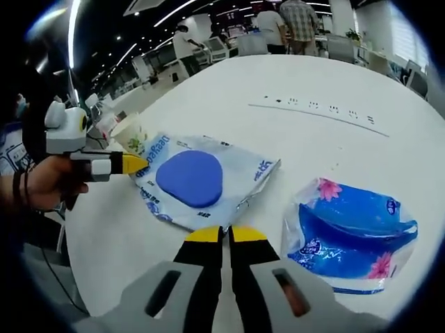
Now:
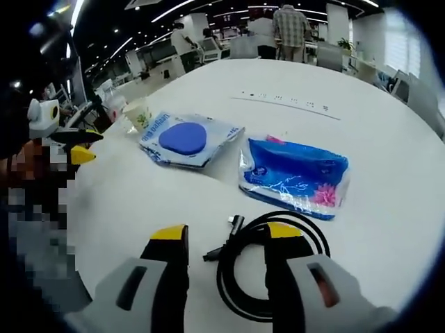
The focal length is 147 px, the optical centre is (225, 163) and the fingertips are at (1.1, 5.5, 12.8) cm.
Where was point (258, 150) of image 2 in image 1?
[311, 218]
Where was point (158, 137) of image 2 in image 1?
[155, 173]
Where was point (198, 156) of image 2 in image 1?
[214, 214]
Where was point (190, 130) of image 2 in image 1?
[198, 164]
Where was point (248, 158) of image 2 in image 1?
[296, 232]
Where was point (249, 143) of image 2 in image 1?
[299, 210]
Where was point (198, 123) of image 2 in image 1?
[209, 151]
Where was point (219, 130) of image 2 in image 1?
[241, 164]
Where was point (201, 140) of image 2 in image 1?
[216, 184]
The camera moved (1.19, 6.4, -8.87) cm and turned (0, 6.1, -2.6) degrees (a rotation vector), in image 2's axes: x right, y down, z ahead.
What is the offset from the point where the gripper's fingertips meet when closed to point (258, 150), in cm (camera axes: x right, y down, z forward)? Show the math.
Same point in image 1: (311, 218)
Lens distortion: too large to triangulate
Estimated depth ≈ 18.6 cm
Right of the camera = (x − centre x) × depth ÷ focal length = (258 − 225) × 18.6 ÷ 147 = 4.2 cm
Down from the camera = (y − centre y) × depth ÷ focal length = (150 − 163) × 18.6 ÷ 147 = -1.6 cm
Offset = (right, down, depth) − fingertips = (4.2, -1.6, 18.6) − (1.1, 5.5, 12.8) = (3.1, -7.1, 5.8) cm
Between the fingers? no
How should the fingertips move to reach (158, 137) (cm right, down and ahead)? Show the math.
Same point in image 1: (155, 173)
Lens distortion: too large to triangulate
Estimated depth ≈ 29.2 cm
Right of the camera ≈ -14.5 cm
Down from the camera ≈ -5.6 cm
Offset = (right, down, depth) − fingertips = (-14.5, -5.6, 29.2) − (1.1, 5.5, 12.8) = (-15.6, -11.1, 16.4) cm
Between the fingers? no
